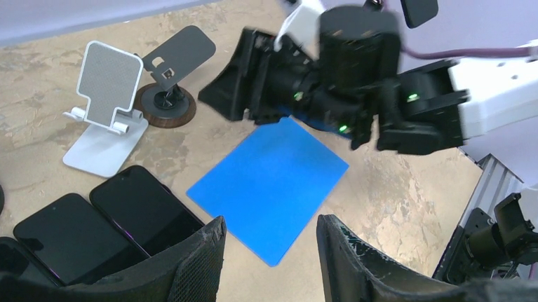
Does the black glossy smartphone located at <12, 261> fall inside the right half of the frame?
no

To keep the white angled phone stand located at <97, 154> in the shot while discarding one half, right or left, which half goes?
right

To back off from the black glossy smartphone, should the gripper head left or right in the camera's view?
right

